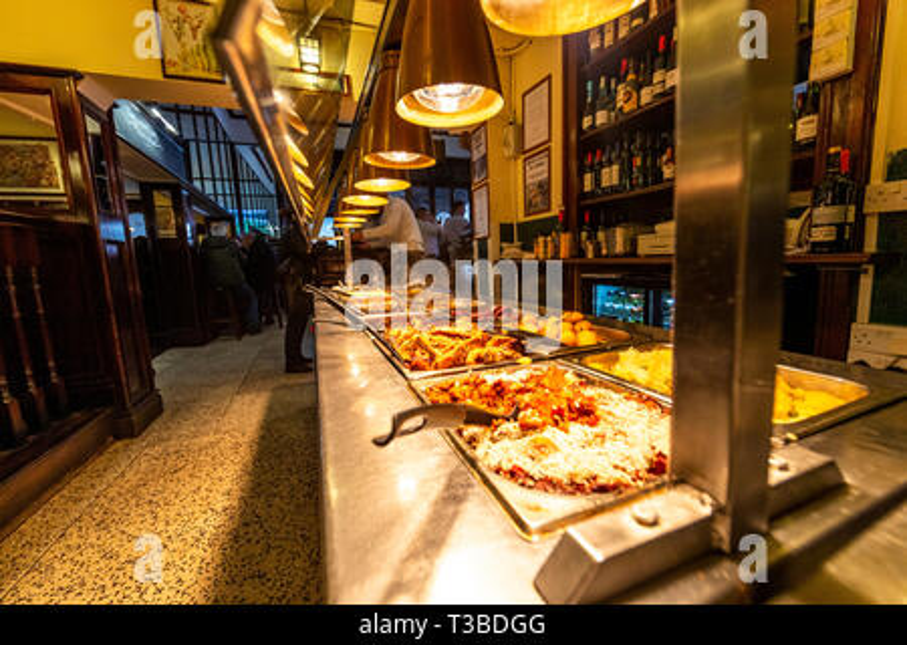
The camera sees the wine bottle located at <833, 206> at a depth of 125.3 cm.
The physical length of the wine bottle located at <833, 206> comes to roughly 28.6 cm.
